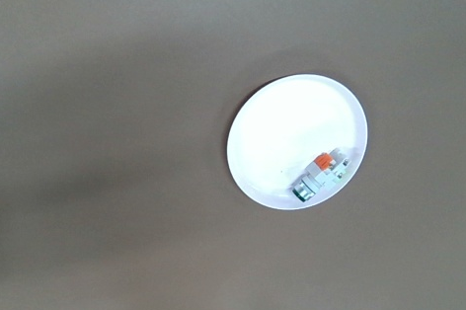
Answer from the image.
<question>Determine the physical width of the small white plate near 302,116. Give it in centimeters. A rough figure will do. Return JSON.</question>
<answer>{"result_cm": 19}</answer>
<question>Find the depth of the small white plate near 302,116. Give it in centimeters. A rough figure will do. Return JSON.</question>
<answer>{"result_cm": 50}</answer>
